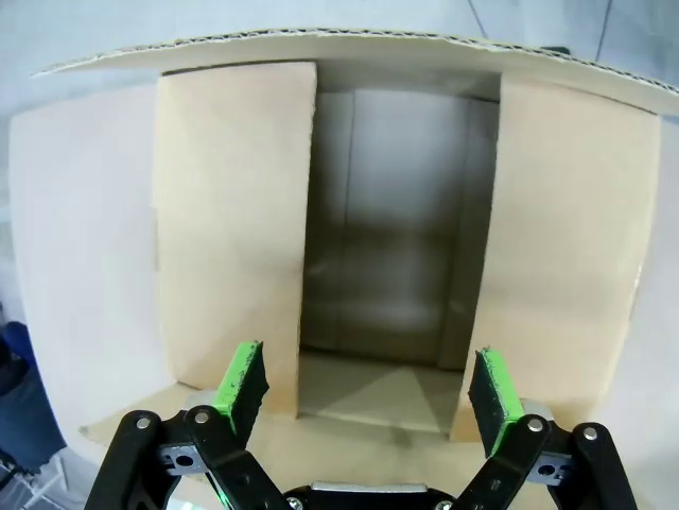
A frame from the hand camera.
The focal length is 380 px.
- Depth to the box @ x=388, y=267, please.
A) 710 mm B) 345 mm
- B)
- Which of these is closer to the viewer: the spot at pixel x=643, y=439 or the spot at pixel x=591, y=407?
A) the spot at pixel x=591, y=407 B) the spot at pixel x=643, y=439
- A)
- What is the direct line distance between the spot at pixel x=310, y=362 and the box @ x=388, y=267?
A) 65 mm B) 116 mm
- B)
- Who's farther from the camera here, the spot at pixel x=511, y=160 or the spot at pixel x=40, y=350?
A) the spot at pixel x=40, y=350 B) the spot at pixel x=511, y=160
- A)
